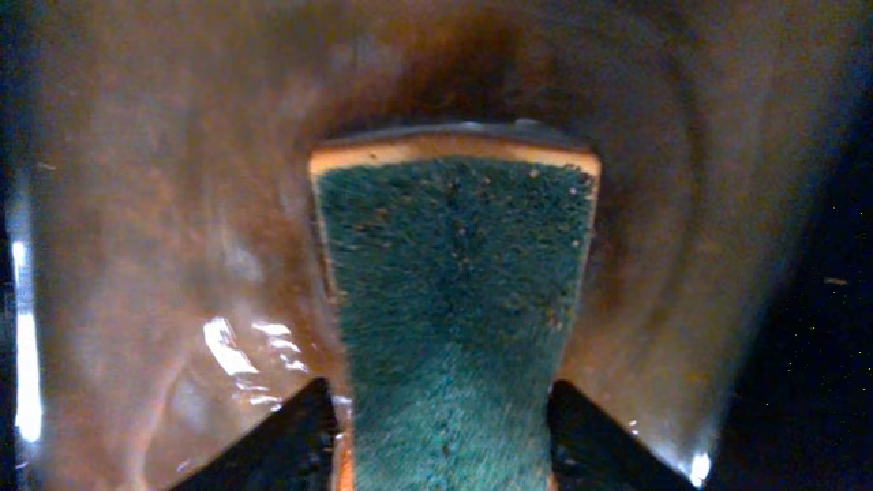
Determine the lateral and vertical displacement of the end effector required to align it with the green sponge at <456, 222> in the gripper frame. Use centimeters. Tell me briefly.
0.4 cm to the right and 4.3 cm up, roughly.
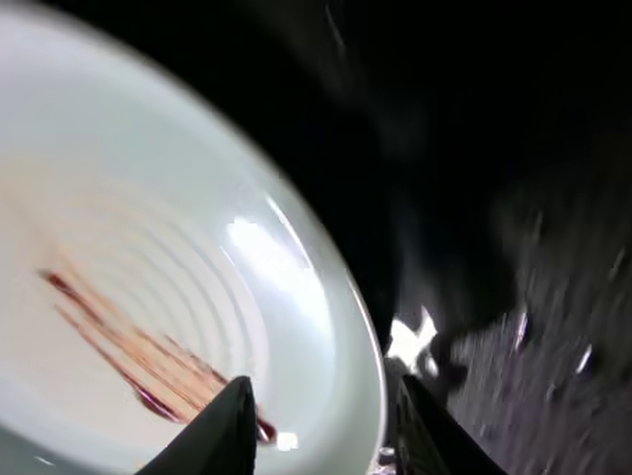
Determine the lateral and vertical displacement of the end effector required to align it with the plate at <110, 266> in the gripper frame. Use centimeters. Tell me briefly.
5.9 cm to the left and 1.4 cm up, roughly.
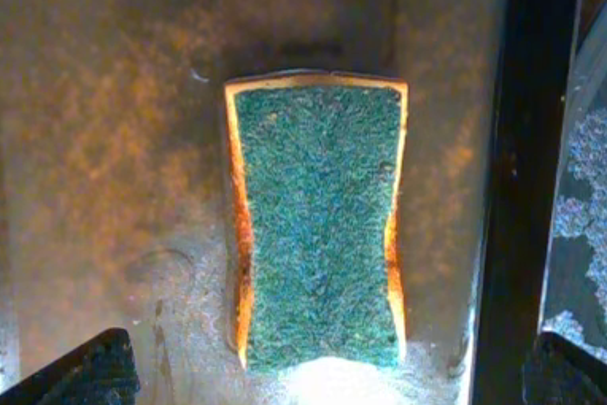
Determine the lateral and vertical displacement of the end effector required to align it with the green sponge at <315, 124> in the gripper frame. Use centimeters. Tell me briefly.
0.4 cm to the left and 2.1 cm up, roughly.
